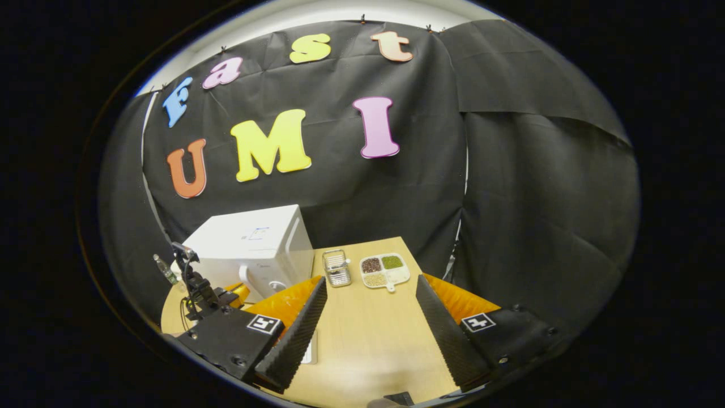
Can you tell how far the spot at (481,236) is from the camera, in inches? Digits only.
31.9
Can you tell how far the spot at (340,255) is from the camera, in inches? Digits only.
24.4
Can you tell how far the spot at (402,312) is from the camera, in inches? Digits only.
16.7
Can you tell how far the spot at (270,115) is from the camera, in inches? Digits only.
24.5
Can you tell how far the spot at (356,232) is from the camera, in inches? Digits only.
35.0
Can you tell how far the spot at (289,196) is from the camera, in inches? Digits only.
30.3
